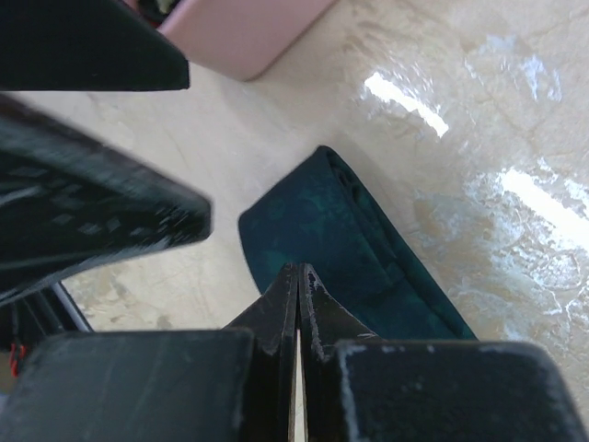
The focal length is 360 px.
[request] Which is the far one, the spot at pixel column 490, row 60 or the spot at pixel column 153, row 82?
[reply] The spot at pixel column 490, row 60
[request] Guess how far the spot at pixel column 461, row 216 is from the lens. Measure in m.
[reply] 0.19 m
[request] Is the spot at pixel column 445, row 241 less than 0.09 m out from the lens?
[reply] Nope
